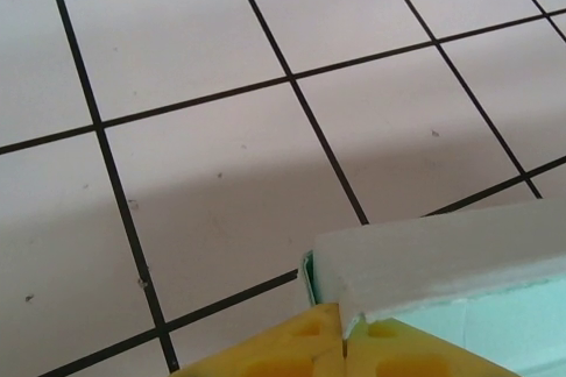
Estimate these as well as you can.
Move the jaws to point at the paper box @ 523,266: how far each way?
1.4 inches right, 0.6 inches up
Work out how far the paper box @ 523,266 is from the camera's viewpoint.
3.5 inches
